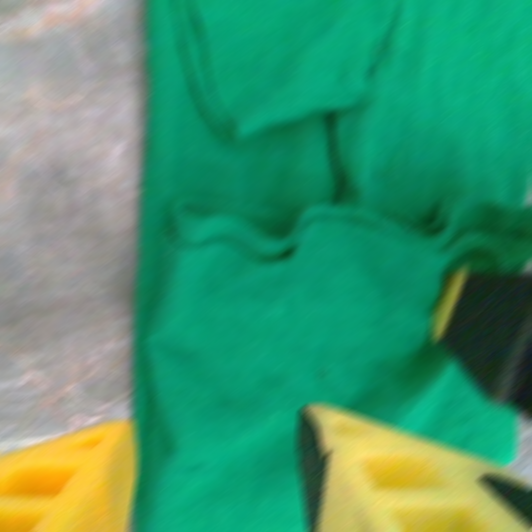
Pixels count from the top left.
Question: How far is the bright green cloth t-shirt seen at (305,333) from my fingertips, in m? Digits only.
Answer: 0.110

